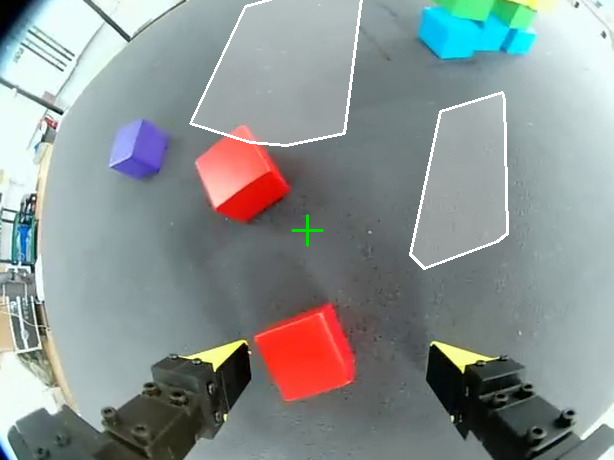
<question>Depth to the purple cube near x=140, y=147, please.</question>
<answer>Roughly 12.7 centimeters</answer>
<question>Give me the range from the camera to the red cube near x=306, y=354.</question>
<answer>Roughly 8.1 centimeters</answer>
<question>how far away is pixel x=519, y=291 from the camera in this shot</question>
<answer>Roughly 9.1 centimeters</answer>
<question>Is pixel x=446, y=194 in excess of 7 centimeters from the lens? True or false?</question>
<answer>True</answer>
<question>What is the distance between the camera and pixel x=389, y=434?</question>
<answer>Roughly 9.3 centimeters</answer>
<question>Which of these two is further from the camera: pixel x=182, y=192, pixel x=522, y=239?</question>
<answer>Pixel x=182, y=192</answer>
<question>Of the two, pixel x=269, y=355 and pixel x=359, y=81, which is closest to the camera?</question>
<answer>Pixel x=269, y=355</answer>
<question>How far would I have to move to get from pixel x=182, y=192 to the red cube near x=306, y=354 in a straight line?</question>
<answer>Roughly 11.9 centimeters</answer>
